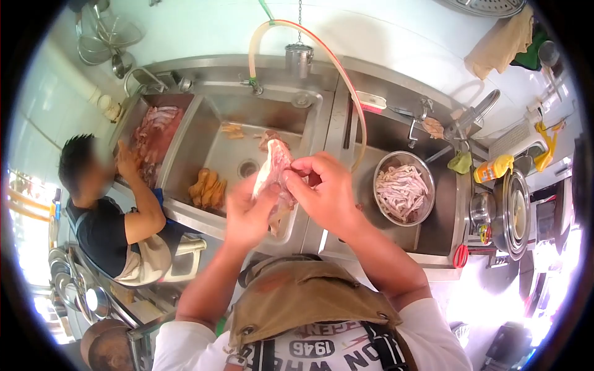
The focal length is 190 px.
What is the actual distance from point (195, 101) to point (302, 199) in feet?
2.61

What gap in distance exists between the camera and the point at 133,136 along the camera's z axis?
2.760 ft

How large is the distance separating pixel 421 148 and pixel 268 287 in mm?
985

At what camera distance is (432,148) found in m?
0.83

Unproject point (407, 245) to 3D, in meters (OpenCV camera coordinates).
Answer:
(0.595, 0.353, 0.869)

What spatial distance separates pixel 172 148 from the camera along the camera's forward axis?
2.231 ft

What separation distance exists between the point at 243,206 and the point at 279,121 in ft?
2.48

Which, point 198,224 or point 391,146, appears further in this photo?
point 391,146

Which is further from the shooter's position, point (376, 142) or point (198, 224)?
point (376, 142)

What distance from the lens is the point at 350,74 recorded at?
746mm

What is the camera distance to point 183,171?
2.481 ft

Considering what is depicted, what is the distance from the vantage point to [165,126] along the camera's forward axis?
34.72 inches

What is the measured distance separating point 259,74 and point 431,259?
1137mm

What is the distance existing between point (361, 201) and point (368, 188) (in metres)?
0.09

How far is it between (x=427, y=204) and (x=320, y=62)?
34.35 inches

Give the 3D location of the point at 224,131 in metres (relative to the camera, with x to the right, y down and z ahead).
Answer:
(-0.406, -0.269, 0.976)

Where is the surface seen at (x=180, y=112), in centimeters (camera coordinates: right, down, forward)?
(-69.2, -40.0, 91.1)

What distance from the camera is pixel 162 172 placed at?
2.130 feet

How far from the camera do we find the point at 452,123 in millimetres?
593

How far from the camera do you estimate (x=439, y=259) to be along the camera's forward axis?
555 millimetres
